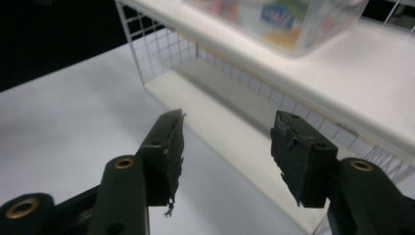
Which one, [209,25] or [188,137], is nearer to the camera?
[209,25]

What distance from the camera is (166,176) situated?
0.07 meters

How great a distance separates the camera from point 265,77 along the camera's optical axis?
183mm

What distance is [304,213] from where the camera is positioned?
0.28 metres

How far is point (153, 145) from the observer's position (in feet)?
0.23

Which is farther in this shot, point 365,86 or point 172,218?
point 172,218

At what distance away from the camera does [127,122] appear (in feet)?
1.32

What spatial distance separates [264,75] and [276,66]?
0.01 meters

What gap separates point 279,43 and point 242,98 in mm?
235

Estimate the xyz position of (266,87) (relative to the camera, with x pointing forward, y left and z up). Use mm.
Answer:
(443, -124, 62)

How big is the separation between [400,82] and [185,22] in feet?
0.68

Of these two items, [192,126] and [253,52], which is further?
[192,126]

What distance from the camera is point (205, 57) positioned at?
0.52 meters

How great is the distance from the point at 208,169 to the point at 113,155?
16.2 centimetres

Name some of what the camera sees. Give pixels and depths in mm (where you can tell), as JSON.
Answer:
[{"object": "rack", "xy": [344, 74], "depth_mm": 174}, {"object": "box", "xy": [278, 19]}]

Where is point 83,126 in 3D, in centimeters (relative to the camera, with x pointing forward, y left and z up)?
(39.7, 23.1, -1.8)

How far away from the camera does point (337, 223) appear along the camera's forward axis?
0.06m

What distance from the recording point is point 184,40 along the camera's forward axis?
603 mm
